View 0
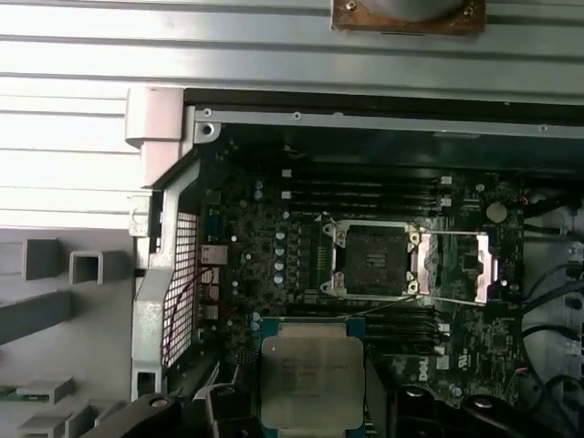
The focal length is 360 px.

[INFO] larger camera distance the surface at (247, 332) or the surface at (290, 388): The surface at (247, 332).
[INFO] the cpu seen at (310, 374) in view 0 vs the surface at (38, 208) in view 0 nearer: The cpu seen at (310, 374) in view 0.
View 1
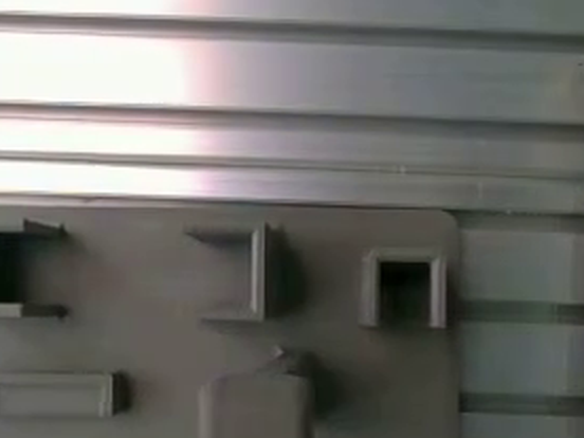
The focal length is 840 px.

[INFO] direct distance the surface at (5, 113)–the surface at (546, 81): 0.24 m.
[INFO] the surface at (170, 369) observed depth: 0.36 m.
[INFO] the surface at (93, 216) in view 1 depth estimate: 0.37 m.
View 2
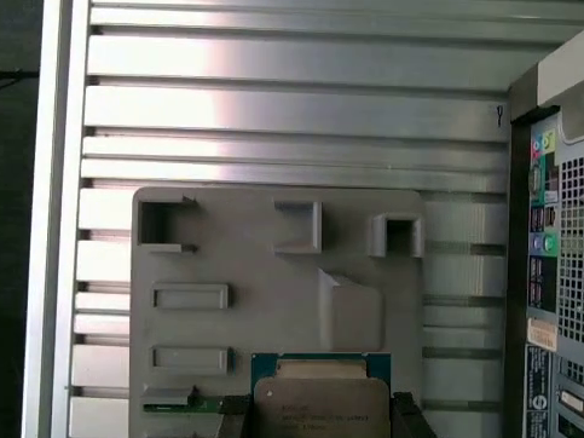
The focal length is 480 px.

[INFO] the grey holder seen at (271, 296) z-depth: 0.36 m.
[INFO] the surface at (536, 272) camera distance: 0.34 m.
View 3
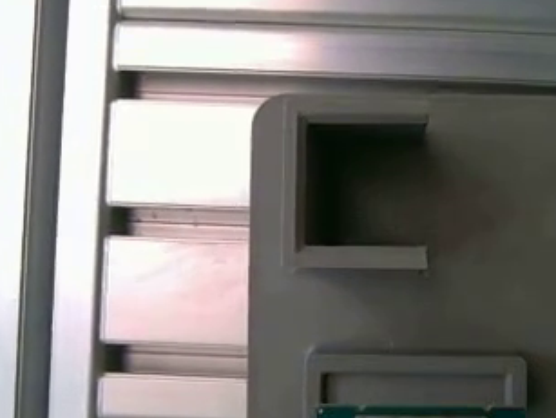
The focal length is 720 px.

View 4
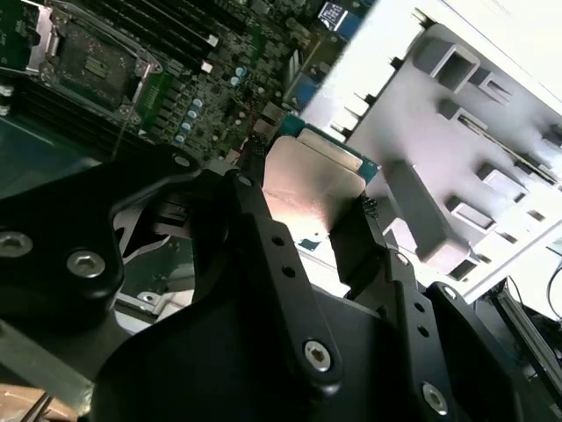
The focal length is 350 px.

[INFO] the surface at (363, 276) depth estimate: 0.13 m.
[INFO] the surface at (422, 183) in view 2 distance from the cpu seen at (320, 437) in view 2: 0.26 m.
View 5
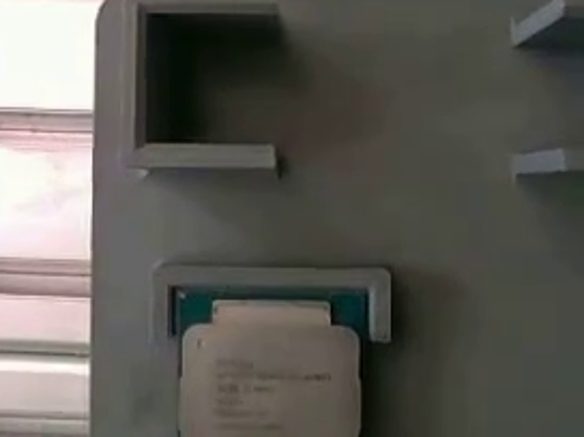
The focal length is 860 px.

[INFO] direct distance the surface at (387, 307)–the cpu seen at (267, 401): 0.04 m.
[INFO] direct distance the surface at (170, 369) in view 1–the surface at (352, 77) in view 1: 0.15 m.
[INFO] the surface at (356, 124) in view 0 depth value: 0.20 m.
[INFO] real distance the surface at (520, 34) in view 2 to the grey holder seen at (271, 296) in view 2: 0.28 m.
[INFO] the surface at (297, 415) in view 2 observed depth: 0.15 m.
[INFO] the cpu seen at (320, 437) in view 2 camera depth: 0.15 m.
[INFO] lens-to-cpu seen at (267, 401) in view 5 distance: 0.21 m.
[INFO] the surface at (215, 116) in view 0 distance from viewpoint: 0.20 m.
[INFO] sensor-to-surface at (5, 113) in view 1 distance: 0.39 m.
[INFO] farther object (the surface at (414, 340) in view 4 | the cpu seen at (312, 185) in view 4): The cpu seen at (312, 185) in view 4.
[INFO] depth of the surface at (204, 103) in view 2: 0.37 m.
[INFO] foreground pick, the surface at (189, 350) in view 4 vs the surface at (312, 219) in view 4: The surface at (189, 350) in view 4.
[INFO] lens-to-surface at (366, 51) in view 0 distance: 0.38 m.
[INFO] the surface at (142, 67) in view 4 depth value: 0.31 m.
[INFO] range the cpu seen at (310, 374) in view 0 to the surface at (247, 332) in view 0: 0.21 m.
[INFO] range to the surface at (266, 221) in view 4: 0.09 m.
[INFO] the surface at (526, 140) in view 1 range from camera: 0.37 m.
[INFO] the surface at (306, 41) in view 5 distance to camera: 0.22 m.
